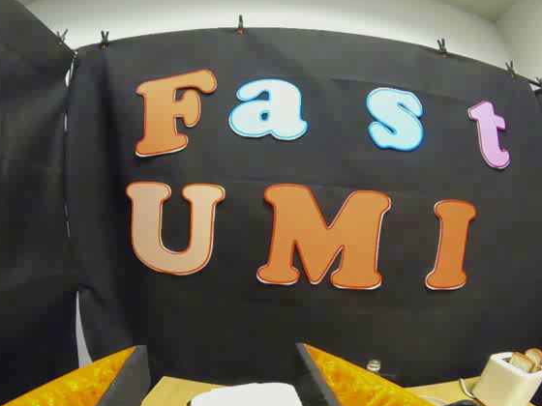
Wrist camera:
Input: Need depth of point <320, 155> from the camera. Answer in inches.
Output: 35.0 in.
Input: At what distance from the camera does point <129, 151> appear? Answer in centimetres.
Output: 93.0 cm.
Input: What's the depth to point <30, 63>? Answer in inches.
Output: 26.9 in.
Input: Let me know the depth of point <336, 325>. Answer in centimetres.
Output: 82.8 cm.
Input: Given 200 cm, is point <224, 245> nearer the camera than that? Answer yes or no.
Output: Yes.
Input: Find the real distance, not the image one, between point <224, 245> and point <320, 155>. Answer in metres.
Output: 0.409 m.
